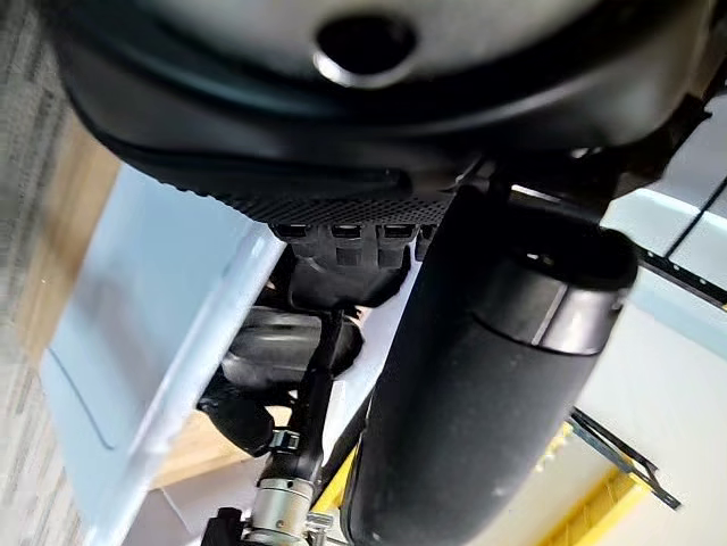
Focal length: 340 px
- Range to the spot at pixel column 495, row 514? Tell me briefly.
- The depth of the spot at pixel column 495, row 514 is 9.1 cm.
- Say the depth of the spot at pixel column 110, row 162. Tell me briefly.
- Looking through the camera, the spot at pixel column 110, row 162 is about 47.7 cm away.
- Estimate the camera's range to the spot at pixel column 126, row 41. Tell me briefly.
- The spot at pixel column 126, row 41 sits 5.0 cm from the camera.
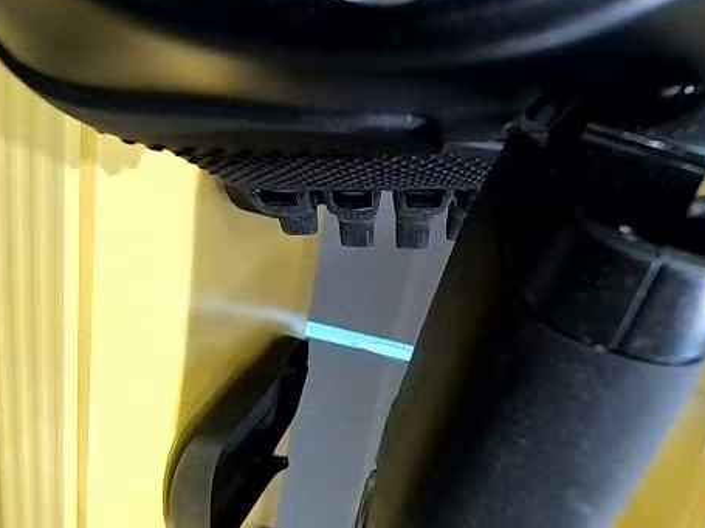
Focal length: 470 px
- Range to the spot at pixel column 56, row 53? Tell me briefly.
- The depth of the spot at pixel column 56, row 53 is 7.1 cm.
- Say the depth of the spot at pixel column 278, row 45. Tell me briefly.
- Looking through the camera, the spot at pixel column 278, row 45 is about 6.0 cm away.
- Estimate the camera's range to the spot at pixel column 185, row 115. Tell me briefly.
- The spot at pixel column 185, row 115 sits 7.3 cm from the camera.
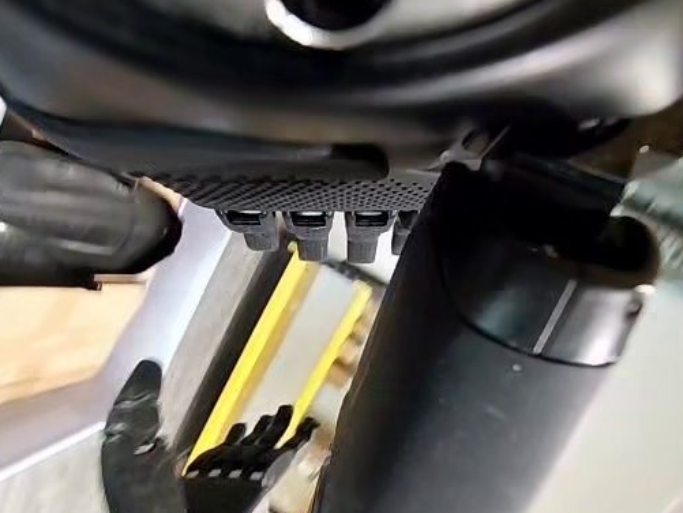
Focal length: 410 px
- Range to the spot at pixel column 563, row 403? Tell me briefly.
- The depth of the spot at pixel column 563, row 403 is 6.7 cm.
- Say the depth of the spot at pixel column 411, row 274. Tell me briefly.
- Looking through the camera, the spot at pixel column 411, row 274 is about 7.1 cm away.
- Estimate the camera's range to the spot at pixel column 352, row 130. Tell me briefly.
- The spot at pixel column 352, row 130 sits 6.3 cm from the camera.
